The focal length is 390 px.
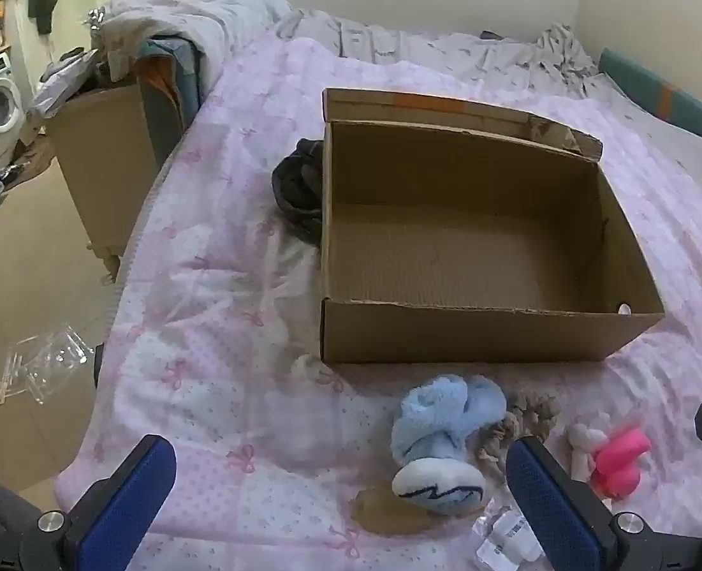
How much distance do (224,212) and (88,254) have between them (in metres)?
1.063

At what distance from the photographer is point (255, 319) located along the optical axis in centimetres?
32.3

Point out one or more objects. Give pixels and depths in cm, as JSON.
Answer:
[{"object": "dark garment", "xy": [298, 187], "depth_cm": 41.9}, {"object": "blue fuzzy sock", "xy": [438, 437], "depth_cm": 21.0}]

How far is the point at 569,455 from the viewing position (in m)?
0.246

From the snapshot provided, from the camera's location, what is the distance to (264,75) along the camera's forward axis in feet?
2.154

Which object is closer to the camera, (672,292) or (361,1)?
(672,292)

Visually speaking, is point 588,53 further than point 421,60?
Yes

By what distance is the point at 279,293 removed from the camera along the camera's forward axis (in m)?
0.354

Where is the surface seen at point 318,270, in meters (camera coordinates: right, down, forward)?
(-0.031, -0.014, 0.375)

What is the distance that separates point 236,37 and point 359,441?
812 millimetres

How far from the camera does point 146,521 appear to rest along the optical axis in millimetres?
77

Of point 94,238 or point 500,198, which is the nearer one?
point 500,198

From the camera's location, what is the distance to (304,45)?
0.825 meters

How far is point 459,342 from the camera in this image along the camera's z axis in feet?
0.898

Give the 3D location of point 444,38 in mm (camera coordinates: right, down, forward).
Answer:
(354, -945, 1253)

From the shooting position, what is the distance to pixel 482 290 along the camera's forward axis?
14.12 inches

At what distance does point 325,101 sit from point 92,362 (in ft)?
2.832

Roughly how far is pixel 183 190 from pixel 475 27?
1.667 metres
